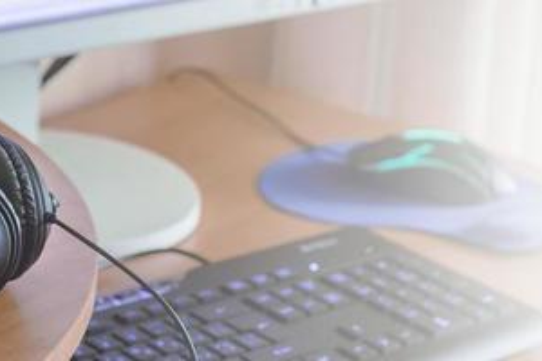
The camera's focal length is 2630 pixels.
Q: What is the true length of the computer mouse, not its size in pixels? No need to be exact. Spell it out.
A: Twelve centimetres.
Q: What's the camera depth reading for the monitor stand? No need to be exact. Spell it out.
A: One hundred eighty-nine centimetres.
